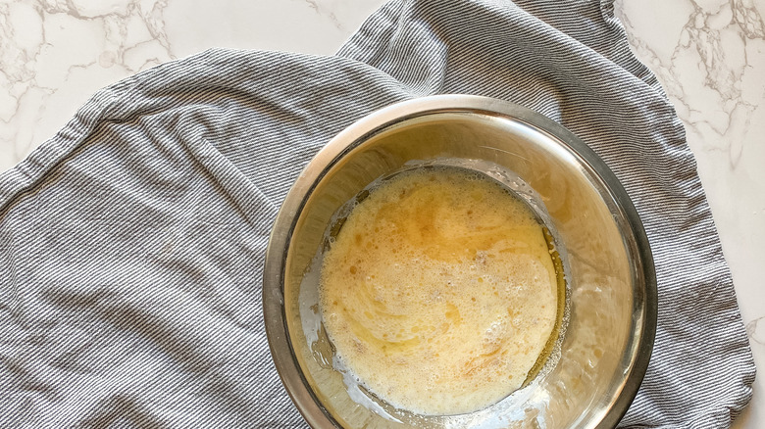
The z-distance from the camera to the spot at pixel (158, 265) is 55.3 cm.
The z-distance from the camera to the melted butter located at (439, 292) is 53.1 cm.
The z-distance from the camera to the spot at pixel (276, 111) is 55.8 cm.
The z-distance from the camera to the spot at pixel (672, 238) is 56.3 cm.
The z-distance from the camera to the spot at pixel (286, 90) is 55.7 cm.
